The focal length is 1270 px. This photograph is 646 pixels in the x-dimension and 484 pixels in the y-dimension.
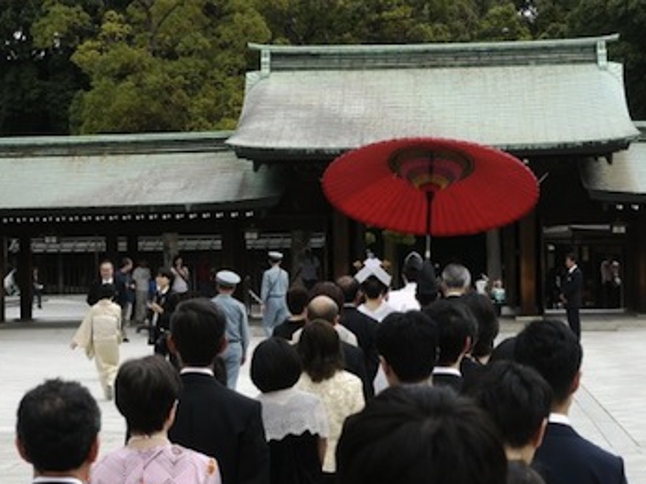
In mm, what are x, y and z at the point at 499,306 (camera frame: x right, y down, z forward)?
(3805, 1382, 27267)

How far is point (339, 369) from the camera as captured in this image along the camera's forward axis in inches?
243

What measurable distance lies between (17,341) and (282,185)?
23.9ft

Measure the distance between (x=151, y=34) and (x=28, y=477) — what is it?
101ft

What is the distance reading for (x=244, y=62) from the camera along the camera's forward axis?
39682mm

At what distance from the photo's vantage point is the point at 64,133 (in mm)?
48992

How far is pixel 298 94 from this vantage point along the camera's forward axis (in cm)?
3102

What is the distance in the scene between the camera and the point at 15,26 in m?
48.0

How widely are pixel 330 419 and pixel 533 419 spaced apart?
8.86ft

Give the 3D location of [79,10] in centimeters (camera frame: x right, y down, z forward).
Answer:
(-794, -754, 4129)

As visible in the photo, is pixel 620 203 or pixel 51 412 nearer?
pixel 51 412

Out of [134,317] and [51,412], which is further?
[134,317]

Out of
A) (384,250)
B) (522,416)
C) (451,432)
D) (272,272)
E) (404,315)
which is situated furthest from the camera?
(384,250)

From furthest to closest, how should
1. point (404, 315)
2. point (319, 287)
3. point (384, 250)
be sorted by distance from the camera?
point (384, 250)
point (319, 287)
point (404, 315)

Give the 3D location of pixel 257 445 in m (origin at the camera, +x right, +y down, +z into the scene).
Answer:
(-0.25, 0.77, 4.76)

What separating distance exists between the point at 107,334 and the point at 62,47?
35.1 m

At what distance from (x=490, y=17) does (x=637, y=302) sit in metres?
20.8

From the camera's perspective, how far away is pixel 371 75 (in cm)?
3164

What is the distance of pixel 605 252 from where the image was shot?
3417 centimetres

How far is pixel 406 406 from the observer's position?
88.5 inches

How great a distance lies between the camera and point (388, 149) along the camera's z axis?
9.17 meters

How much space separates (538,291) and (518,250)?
104cm
